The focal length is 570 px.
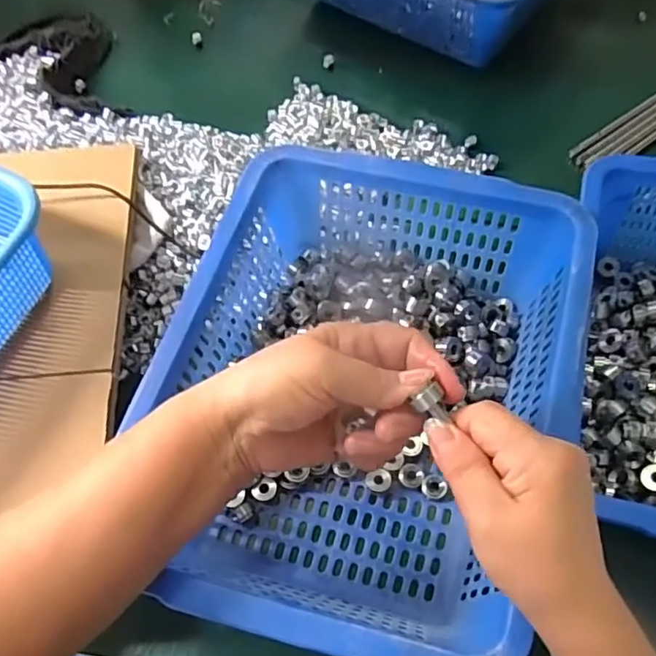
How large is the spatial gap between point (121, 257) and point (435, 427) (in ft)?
1.123

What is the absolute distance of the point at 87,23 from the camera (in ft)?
2.552

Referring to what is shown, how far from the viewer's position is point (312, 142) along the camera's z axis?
635 mm

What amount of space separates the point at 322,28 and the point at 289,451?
618mm

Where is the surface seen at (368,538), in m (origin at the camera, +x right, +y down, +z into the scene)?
(0.032, 0.165, 0.417)

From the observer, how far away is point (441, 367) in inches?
11.77

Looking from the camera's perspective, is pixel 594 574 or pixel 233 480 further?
pixel 233 480

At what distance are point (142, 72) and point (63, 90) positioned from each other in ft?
0.311

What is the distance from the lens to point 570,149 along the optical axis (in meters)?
0.630

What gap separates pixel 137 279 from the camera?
1.796ft

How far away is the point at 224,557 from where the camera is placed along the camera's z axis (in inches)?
16.32

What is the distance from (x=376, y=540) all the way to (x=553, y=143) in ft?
1.525

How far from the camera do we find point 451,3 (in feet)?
2.163

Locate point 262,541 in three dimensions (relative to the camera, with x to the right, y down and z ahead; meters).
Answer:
(-0.050, 0.168, 0.421)

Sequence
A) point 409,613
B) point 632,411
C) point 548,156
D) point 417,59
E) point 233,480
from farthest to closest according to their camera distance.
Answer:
point 417,59 > point 548,156 > point 632,411 > point 409,613 > point 233,480

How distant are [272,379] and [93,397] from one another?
21.0 cm

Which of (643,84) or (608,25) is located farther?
(608,25)

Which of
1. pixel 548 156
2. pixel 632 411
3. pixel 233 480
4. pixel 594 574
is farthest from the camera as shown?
pixel 548 156

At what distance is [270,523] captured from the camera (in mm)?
429

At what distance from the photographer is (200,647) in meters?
0.384

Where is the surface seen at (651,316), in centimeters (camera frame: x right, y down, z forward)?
(25.7, -0.5, 44.7)

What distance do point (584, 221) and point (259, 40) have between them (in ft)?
1.618

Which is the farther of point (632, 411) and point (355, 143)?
point (355, 143)
